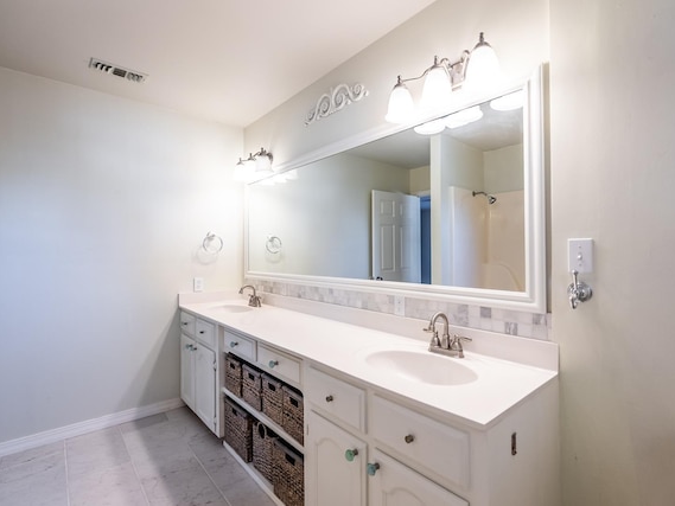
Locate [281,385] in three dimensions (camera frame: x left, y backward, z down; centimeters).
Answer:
(26, -164, 63)

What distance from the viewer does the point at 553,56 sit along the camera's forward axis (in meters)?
1.19

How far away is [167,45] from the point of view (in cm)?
193

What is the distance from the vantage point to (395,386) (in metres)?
1.06

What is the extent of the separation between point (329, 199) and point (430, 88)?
1010mm

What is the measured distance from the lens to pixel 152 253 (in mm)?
2681

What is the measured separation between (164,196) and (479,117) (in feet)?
7.70

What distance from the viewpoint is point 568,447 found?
1.16m

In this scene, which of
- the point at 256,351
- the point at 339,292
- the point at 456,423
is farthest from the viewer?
the point at 339,292

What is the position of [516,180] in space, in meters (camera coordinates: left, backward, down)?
(-0.70, -1.33, -0.28)

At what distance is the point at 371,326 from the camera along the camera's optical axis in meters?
1.86

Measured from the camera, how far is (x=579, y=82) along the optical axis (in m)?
1.13

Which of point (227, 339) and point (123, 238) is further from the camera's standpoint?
point (123, 238)

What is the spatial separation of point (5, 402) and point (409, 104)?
9.64ft

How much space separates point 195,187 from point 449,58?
2180mm

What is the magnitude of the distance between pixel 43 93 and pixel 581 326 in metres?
3.23

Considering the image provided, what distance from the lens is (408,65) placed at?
1681 millimetres

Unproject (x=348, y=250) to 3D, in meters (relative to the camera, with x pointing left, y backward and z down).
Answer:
(-0.07, -2.12, -0.01)

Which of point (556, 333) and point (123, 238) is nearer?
point (556, 333)

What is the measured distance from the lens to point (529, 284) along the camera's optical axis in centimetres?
125

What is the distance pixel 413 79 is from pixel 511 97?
50 cm

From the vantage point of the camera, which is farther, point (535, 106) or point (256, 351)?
point (256, 351)

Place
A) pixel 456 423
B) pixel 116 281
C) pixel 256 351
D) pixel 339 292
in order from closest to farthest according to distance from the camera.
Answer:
pixel 456 423
pixel 256 351
pixel 339 292
pixel 116 281
